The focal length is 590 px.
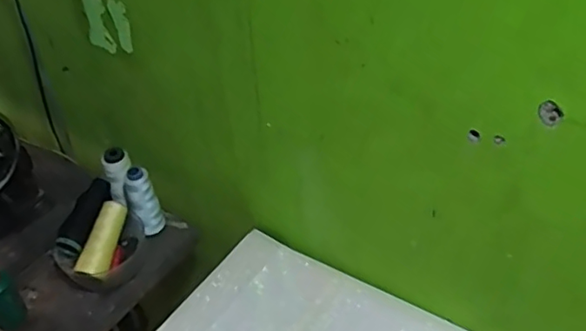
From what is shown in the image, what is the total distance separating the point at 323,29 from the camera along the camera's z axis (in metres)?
0.591

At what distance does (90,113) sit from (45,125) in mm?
114

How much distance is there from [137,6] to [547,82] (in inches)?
20.07

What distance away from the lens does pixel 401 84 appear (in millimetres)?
580

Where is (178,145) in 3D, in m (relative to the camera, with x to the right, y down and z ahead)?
(-0.178, -0.032, 0.920)

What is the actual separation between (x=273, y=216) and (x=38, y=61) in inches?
18.26

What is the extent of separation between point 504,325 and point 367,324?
166 millimetres

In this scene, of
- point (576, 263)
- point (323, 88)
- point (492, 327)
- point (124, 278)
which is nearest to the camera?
point (576, 263)

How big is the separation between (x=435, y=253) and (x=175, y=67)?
420 mm

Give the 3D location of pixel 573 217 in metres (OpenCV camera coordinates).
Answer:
(0.257, 0.047, 0.541)

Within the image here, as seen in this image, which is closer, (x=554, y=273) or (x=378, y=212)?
(x=554, y=273)

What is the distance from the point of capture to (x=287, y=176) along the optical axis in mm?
777

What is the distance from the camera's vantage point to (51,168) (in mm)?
1060

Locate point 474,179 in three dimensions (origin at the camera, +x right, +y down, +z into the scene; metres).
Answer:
(0.180, 0.014, 0.586)

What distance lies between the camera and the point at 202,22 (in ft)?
2.304

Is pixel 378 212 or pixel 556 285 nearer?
pixel 556 285

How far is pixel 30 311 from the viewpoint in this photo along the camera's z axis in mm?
801

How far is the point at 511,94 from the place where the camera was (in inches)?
20.48

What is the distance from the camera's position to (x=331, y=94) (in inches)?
25.25

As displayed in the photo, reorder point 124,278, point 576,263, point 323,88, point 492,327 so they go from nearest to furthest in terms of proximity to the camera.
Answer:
1. point 576,263
2. point 323,88
3. point 492,327
4. point 124,278

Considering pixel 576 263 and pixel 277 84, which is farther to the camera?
pixel 277 84

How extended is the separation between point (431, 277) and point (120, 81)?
1.802ft

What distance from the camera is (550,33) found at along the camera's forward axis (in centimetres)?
47.5
